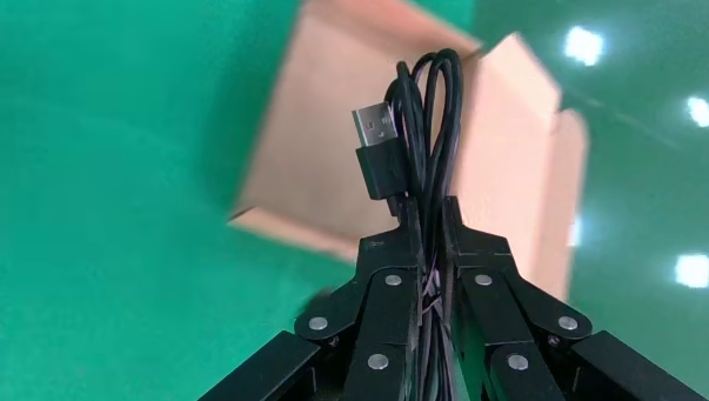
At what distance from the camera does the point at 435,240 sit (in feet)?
0.490

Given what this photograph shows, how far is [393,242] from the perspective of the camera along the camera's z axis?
0.438 feet

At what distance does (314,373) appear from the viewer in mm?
95

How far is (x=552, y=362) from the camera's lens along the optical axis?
0.096 metres

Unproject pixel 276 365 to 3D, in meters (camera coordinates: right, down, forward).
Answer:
(-0.014, 0.029, 0.091)

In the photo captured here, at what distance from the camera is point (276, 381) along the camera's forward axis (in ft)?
0.287

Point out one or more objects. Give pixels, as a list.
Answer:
- thin cable (429, 124)

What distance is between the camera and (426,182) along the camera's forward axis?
15.1 cm

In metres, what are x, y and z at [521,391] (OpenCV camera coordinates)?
(0.027, 0.030, 0.079)

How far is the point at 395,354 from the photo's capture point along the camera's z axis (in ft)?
0.293

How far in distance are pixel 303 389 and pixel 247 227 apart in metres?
0.274

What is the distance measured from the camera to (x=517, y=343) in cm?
9.0
